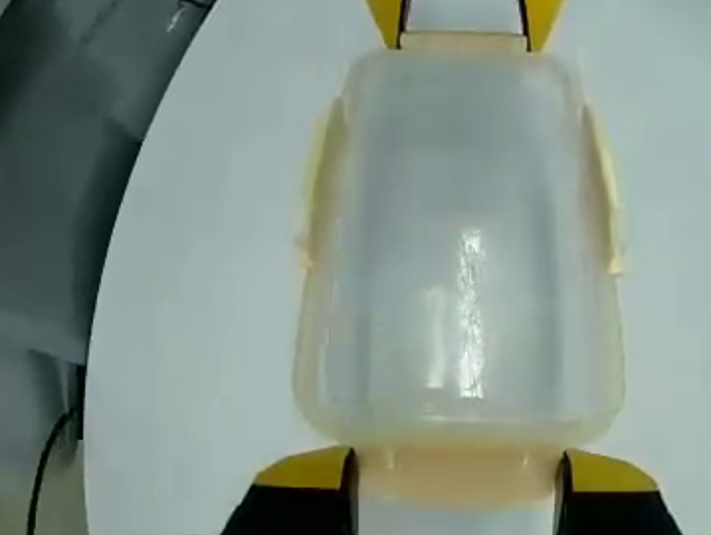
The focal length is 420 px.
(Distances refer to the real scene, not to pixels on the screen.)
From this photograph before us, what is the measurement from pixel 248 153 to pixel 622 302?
267 mm

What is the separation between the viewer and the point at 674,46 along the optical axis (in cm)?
26.7

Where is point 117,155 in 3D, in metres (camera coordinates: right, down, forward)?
(-0.224, -0.096, 0.331)

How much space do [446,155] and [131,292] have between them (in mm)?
227

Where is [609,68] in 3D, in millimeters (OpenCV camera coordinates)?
(200, -165, 266)

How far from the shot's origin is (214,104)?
1.021ft

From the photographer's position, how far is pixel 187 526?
208 mm

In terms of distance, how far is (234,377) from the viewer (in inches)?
9.21

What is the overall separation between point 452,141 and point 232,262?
0.499 ft

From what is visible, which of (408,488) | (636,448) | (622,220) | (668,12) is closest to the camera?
(408,488)

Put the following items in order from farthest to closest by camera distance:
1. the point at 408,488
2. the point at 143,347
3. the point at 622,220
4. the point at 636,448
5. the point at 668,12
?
the point at 668,12 → the point at 143,347 → the point at 622,220 → the point at 636,448 → the point at 408,488

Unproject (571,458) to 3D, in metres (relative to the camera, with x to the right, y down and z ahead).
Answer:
(0.053, 0.051, 0.090)

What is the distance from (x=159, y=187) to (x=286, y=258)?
128mm

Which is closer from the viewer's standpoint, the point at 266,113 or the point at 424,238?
the point at 424,238

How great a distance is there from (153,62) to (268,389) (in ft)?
1.105

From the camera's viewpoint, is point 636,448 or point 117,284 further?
point 117,284

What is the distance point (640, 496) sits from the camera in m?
0.065

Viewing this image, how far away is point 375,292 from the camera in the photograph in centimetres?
18.4

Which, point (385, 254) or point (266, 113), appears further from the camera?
point (266, 113)

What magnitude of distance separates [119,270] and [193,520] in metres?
0.175

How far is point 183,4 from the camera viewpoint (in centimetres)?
36.7

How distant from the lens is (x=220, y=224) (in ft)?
0.884

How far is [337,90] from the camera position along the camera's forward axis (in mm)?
294
